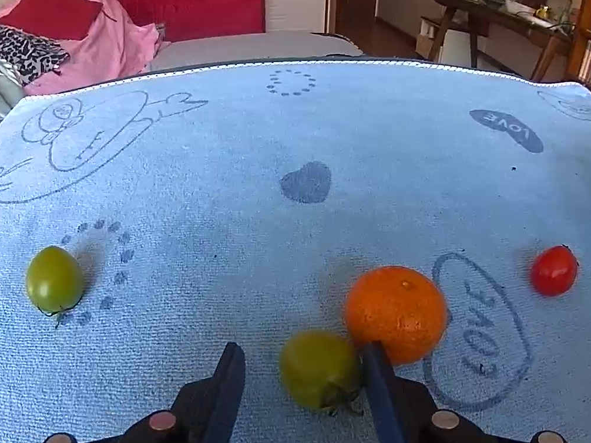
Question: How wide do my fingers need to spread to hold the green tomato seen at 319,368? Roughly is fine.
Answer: 3 cm.

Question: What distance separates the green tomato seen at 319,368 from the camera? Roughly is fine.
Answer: 11 cm.

